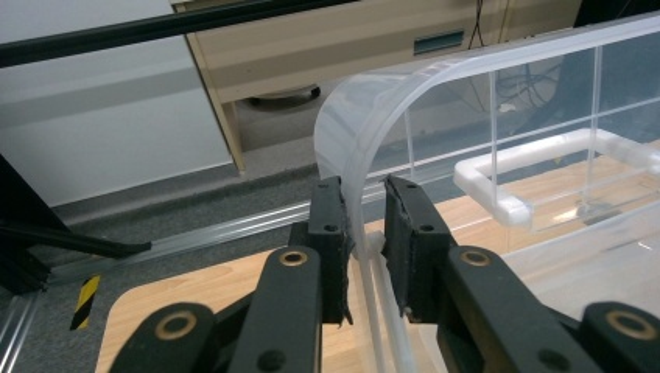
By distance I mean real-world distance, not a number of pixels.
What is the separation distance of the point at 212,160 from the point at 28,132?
1.927ft

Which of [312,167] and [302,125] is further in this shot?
[302,125]

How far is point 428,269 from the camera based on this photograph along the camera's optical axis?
81mm

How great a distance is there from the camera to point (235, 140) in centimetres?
141.1

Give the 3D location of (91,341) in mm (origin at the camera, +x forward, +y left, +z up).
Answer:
(965, 691, -448)

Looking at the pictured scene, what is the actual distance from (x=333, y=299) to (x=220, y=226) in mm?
1230

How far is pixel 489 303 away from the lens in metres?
0.060

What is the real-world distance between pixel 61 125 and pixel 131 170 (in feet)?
0.860

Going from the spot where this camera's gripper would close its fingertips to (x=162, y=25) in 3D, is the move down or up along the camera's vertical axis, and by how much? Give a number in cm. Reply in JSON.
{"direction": "up", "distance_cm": 36.9}

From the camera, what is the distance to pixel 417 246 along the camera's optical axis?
0.079m

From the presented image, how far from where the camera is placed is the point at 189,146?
1.302m

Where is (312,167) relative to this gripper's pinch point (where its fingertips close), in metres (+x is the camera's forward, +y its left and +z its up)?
(1.329, 0.089, 0.088)

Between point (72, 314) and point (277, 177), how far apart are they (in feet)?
2.670

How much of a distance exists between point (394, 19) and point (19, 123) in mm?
1318

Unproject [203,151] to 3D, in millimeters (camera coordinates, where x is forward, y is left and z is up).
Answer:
(1331, 503, 136)

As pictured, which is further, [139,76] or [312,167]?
[312,167]

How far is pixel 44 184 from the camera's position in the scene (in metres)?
1.239

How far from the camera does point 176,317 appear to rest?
60mm

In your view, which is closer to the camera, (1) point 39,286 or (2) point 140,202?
(1) point 39,286

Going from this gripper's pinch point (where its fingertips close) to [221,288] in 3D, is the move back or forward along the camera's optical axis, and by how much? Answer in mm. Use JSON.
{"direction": "forward", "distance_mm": 250}

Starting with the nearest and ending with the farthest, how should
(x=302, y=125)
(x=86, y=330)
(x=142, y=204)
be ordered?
(x=86, y=330) < (x=142, y=204) < (x=302, y=125)

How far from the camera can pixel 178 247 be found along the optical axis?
1.183 m

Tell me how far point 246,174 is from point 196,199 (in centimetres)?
22.5

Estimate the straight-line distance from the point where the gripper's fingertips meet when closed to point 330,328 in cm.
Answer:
24.3

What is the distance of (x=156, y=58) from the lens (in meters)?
1.078

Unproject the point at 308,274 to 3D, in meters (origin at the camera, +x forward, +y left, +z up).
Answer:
(0.068, 0.004, -0.018)

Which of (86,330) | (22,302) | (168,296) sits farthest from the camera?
(22,302)
